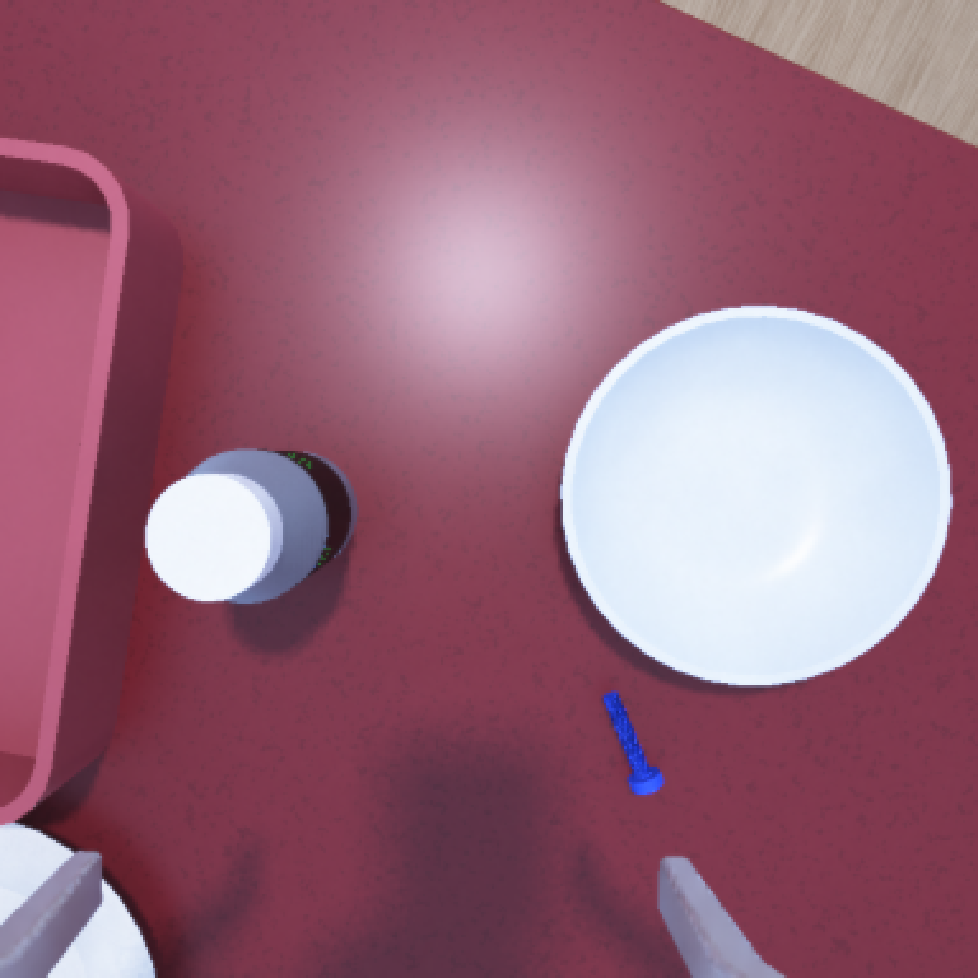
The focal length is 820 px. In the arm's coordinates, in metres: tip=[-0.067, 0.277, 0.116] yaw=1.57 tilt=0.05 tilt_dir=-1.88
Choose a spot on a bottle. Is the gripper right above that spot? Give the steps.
Bottle: at (250, 525)
Going straight down, the gripper lands at: (430, 653)
Error right in the image ≈ -0.037 m
Error up in the image ≈ 0.054 m
Image right, in the arm's axes = (cos(yaw), sin(yaw)) = (cos(1.57), sin(1.57)) = (0.001, 1.000)
Image up, in the arm's axes = (-sin(yaw), cos(yaw)) = (-1.000, 0.001)
Move = error right · image right + error up · image up = -0.037 · (0.001, 1.000) + 0.054 · (-1.000, 0.001) = (-0.054, -0.037) m
Target = tip + move = (-0.067, 0.277) + (-0.054, -0.037) = (-0.121, 0.240) m
Length of the move = √((-0.054)² + (-0.037)²) = 0.065 m
Lined up (within 0.02 m)? 0.065 ≥ 0.02, so no
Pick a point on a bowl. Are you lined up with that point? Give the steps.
Bowl: at (757, 495)
Going straight down, the gripper lands at: (430, 653)
Error right in the image ≈ 0.112 m
Error up in the image ≈ 0.057 m
Image right, in the arm's axes = (cos(yaw), sin(yaw)) = (cos(1.57), sin(1.57)) = (0.001, 1.000)
Image up, in the arm's axes = (-sin(yaw), cos(yaw)) = (-1.000, 0.001)
Move = error right · image right + error up · image up = 0.112 · (0.001, 1.000) + 0.057 · (-1.000, 0.001) = (-0.057, 0.112) m
Target = tip + move = (-0.067, 0.277) + (-0.057, 0.112) = (-0.124, 0.389) m
Length of the move = √((-0.057)² + 0.112²) = 0.126 m
Lined up (within 0.02 m)? 0.126 ≥ 0.02, so no
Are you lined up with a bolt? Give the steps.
Bolt: at (632, 750)
Going straight down, the gripper lands at: (430, 653)
Error right in the image ≈ 0.069 m
Error up in the image ≈ -0.030 m
Image right, in the arm's axes = (cos(yaw), sin(yaw)) = (cos(1.57), sin(1.57)) = (0.001, 1.000)
Image up, in the arm's axes = (-sin(yaw), cos(yaw)) = (-1.000, 0.001)
Move = error right · image right + error up · image up = 0.069 · (0.001, 1.000) + (-0.030) · (-1.000, 0.001) = (0.030, 0.069) m
Target = tip + move = (-0.067, 0.277) + (0.030, 0.069) = (-0.037, 0.346) m
Length of the move = √(0.030² + 0.069²) = 0.075 m
Lined up (within 0.02 m)? 0.075 ≥ 0.02, so no
